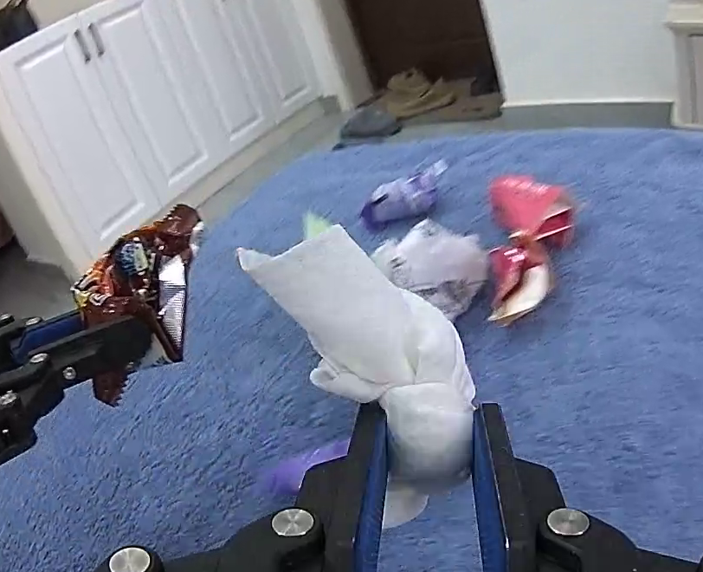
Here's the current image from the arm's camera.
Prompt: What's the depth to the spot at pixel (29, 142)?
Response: 1.55 m.

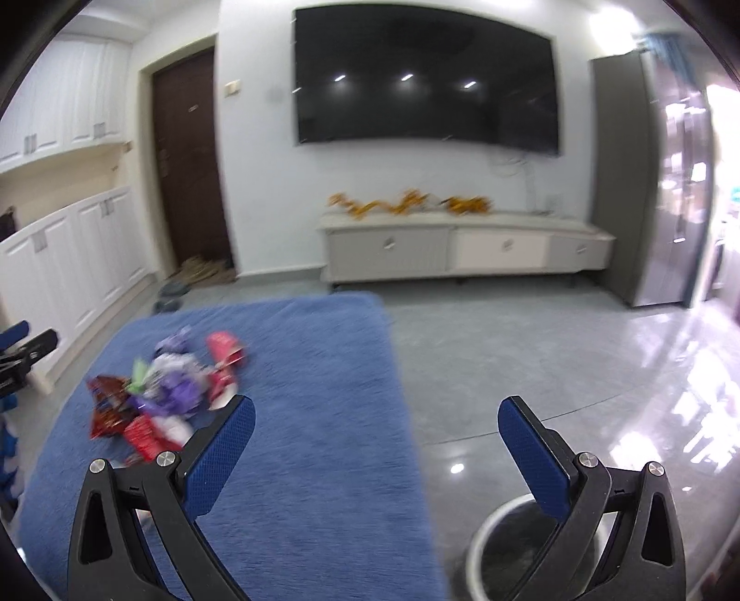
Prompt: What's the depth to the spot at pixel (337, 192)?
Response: 1.45 m.

